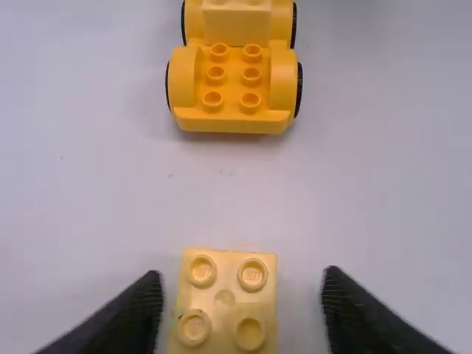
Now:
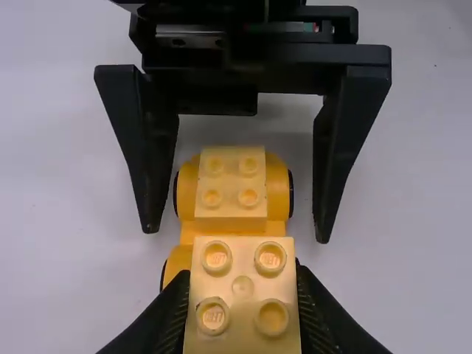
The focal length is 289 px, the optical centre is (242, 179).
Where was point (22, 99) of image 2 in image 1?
out of view
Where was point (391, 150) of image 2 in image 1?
[395, 17]
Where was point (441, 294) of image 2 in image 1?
[435, 121]
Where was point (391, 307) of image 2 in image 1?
[387, 128]
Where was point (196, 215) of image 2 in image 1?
[204, 10]
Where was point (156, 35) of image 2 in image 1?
moved
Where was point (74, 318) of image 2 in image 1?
[81, 125]
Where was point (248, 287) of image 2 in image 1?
moved
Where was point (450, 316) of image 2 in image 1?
[443, 136]
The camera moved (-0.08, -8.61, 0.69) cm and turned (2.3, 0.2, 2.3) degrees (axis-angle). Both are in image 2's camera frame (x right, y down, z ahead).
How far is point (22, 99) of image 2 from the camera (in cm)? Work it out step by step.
Match in image 1: out of view, so can't triangulate
Estimated depth ≈ 21.7 cm
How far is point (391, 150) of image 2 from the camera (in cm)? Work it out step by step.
Match in image 1: (395, 17)
Lens distortion: small
Corrected for the turn = (395, 17) rotated by (-2.3, -0.2, -2.3) degrees = (384, 26)
Shift in y = 26 − 150 = -124 px
Pixels from centre = 26 − 179 = -153 px
Depth = (focal length × move down − pixels from centre × move ahead) / shift = (289 × (-8.61) − (-153) × 0.69) / (-124) = (-2488.29 − (-105.57)) / (-124) = -2382.72 / (-124) = 19.2 cm
